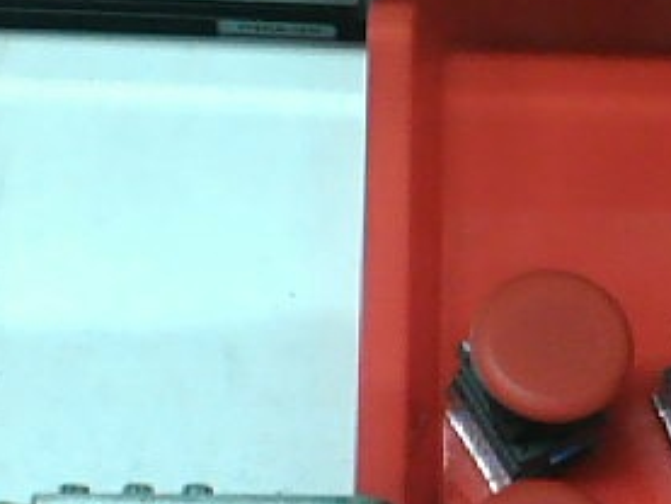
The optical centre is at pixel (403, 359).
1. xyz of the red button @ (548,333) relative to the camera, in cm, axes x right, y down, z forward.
3.3, -0.6, 27.5
